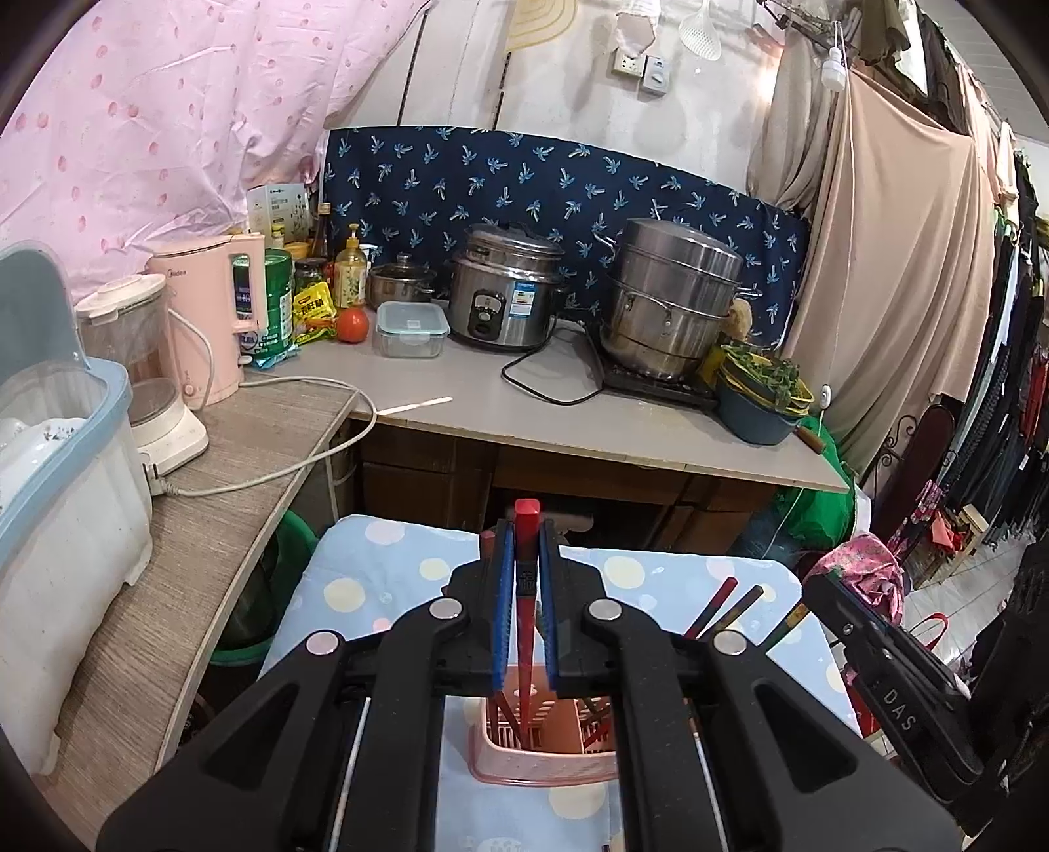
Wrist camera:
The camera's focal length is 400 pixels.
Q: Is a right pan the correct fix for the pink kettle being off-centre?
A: no
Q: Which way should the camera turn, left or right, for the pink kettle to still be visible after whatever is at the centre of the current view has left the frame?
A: left
